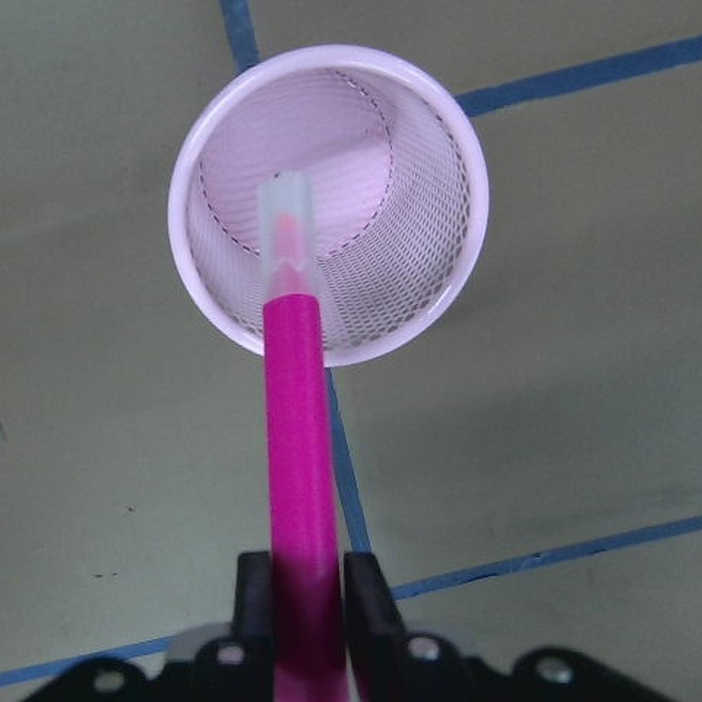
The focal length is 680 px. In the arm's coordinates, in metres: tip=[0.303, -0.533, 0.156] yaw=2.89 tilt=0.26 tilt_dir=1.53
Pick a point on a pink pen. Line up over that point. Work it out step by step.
Pink pen: at (304, 552)
Spot straight below the gripper: (307, 595)
Error right in the picture ≈ -0.002 m
Error up in the picture ≈ 0.021 m
Picture right, in the arm's axes = (cos(yaw), sin(yaw)) = (cos(2.89), sin(2.89)) = (-0.969, 0.249)
Picture up, in the arm's axes = (-sin(yaw), cos(yaw)) = (-0.249, -0.969)
Move = error right × picture right + error up × picture up = -0.002 × (-0.969, 0.249) + 0.021 × (-0.249, -0.969) = (-0.003, -0.021) m
Target = tip + move = (0.303, -0.533) + (-0.003, -0.021) = (0.300, -0.554) m
Length of the move = √((-0.003)² + (-0.021)²) = 0.021 m
Lined up to begin with (within 0.02 m)? 0.021 ≥ 0.02, so no
